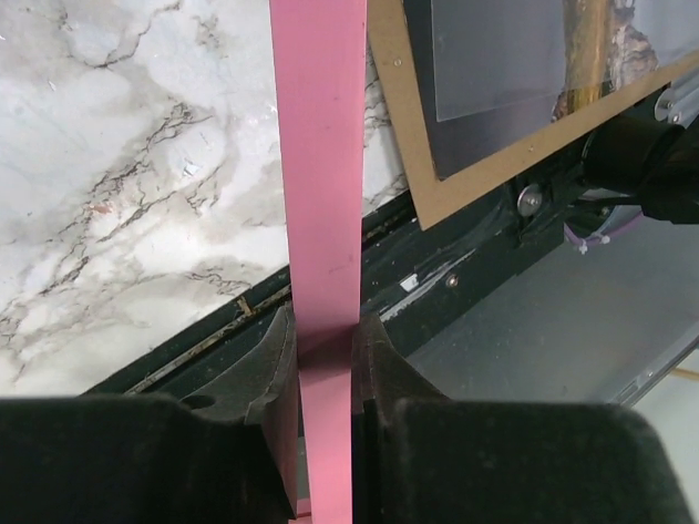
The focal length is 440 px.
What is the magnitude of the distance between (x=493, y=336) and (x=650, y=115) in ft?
0.85

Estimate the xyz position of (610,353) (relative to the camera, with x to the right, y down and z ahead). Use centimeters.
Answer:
(36.7, 12.9, 59.8)

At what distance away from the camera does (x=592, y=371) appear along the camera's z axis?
592 millimetres

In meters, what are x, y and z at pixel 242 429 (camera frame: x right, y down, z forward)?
(-0.014, 0.022, 0.056)

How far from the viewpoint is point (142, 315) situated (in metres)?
0.26

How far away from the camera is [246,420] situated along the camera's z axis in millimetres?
60

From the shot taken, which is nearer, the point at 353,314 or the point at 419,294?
the point at 353,314

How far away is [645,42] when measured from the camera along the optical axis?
13.91 inches

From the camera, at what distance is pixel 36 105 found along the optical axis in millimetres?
197

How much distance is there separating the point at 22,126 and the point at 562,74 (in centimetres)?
34.3

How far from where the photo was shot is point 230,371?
9.1 centimetres

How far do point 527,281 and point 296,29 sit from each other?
1.309ft

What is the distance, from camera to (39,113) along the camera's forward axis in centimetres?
19.9

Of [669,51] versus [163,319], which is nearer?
[163,319]

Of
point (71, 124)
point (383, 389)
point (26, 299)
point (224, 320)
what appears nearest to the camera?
point (383, 389)

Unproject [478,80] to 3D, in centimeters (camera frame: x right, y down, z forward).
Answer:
(8.6, -12.2, 29.1)

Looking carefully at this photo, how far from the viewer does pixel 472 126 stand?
302mm

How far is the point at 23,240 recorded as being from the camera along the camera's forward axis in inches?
8.51

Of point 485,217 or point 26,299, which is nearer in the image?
point 26,299

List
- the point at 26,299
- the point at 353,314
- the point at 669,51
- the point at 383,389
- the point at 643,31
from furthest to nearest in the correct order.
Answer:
the point at 669,51 → the point at 643,31 → the point at 26,299 → the point at 353,314 → the point at 383,389

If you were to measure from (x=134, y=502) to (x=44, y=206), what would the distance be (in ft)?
0.75

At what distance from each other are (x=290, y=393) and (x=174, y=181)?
181 mm

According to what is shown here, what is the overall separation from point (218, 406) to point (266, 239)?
0.22 metres
